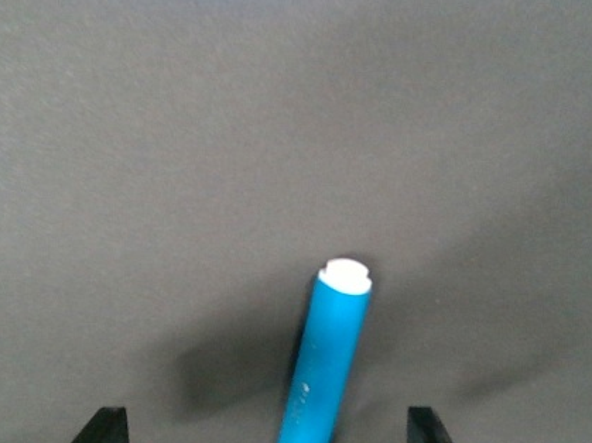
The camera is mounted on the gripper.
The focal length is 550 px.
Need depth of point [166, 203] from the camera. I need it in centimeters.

approx. 14.9 centimeters

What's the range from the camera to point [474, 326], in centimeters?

approx. 16.4 centimeters

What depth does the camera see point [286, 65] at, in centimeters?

approx. 14.2 centimeters

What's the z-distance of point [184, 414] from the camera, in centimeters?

approx. 16.6 centimeters

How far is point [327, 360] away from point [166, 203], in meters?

approx. 0.062 meters

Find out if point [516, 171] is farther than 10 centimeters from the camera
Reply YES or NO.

YES

